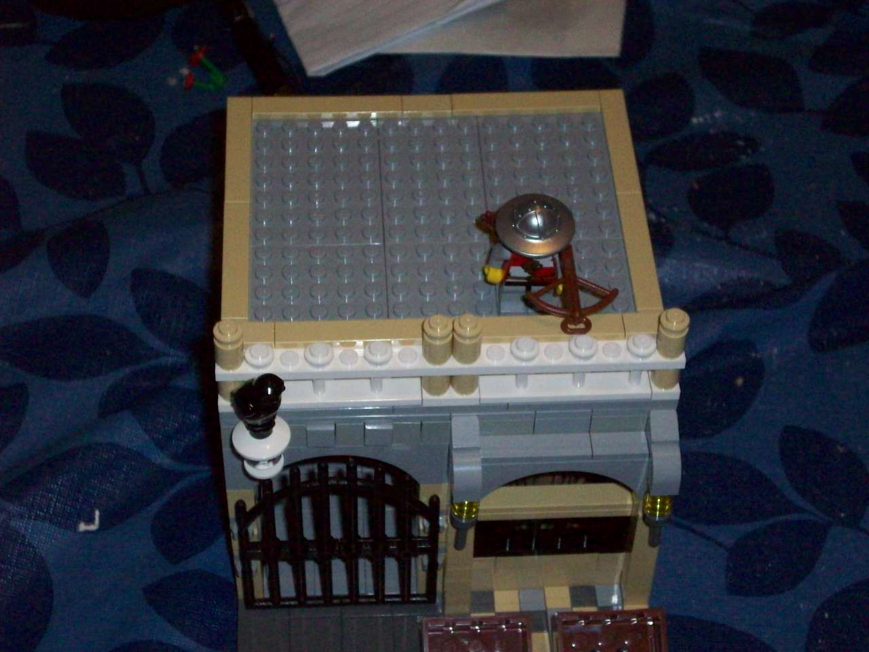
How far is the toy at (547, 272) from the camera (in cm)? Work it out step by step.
Endpoints: (503, 202), (581, 334)
Physical size ~ 4.3 cm
Size in the image = sqrt((581 - 503)**2 + (334 - 202)**2) = 153 px
Focal length ~ 1930 px
Depth = focal length * physical size / size in the image = 1930 * 4.3 / 153 = 54.2 cm
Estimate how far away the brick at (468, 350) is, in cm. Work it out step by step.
Endpoints: (468, 314), (465, 395)
Physical size ~ 2.2 cm
Size in the image = sqrt((468 - 465)**2 + (395 - 314)**2) = 81 px
Depth = focal length * physical size / size in the image = 1930 * 2.2 / 81 = 52.4 cm
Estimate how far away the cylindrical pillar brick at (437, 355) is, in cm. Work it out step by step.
Endpoints: (437, 315), (436, 396)
Physical size ~ 2.2 cm
Size in the image = sqrt((437 - 436)**2 + (396 - 315)**2) = 81 px
Depth = focal length * physical size / size in the image = 1930 * 2.2 / 81 = 52.4 cm
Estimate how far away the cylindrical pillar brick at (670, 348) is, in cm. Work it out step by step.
Endpoints: (676, 307), (664, 389)
Physical size ~ 2.3 cm
Size in the image = sqrt((676 - 664)**2 + (389 - 307)**2) = 83 px
Depth = focal length * physical size / size in the image = 1930 * 2.3 / 83 = 53.5 cm
